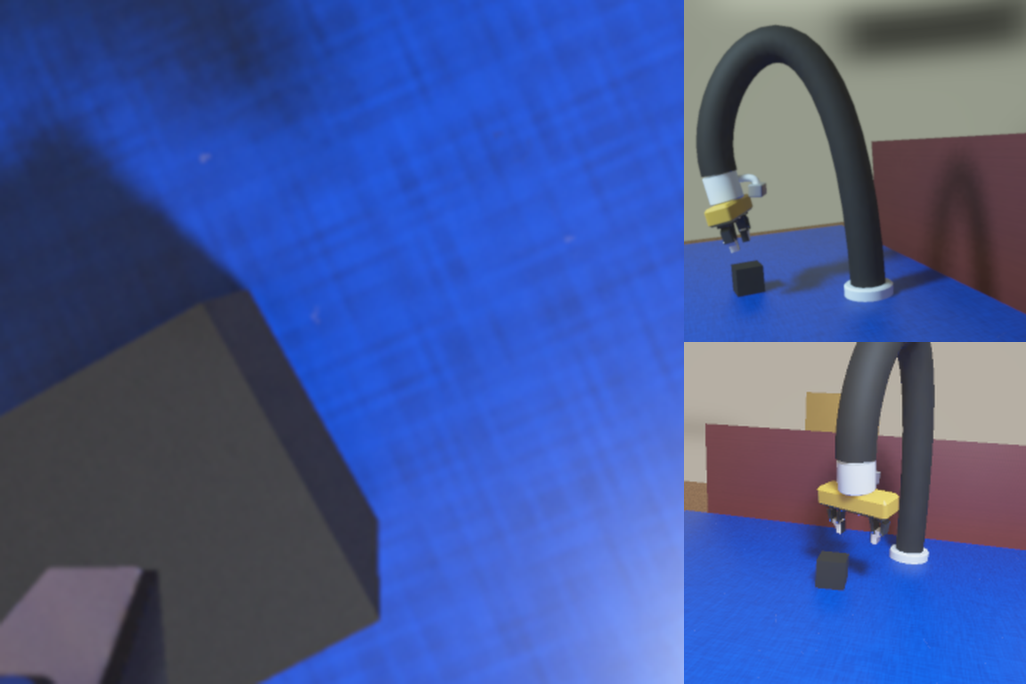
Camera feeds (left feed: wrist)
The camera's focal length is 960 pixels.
How far is pixel x=552, y=376 from where the picture was taken? I need it in centimeters. Round it.
19cm
How far is pixel x=464, y=432 from where the picture was taken? I need it in centimeters. Round it.
19cm
How far is the cube @ x=173, y=499 from where the picture was taken? I need it in centimeters. Round it.
14cm
How far is pixel x=145, y=360 from where the picture was taken? I need it in centimeters. Round it.
14cm
How far is pixel x=164, y=488 from where the picture was taken? I need it in centimeters. Round it.
14cm
How far is pixel x=46, y=403 from where the picture was taken? I need it in centimeters. Round it.
14cm
Find the distance between pixel x=145, y=360 and the cube @ x=173, y=499. I need it in centimeters. Round it.
2cm
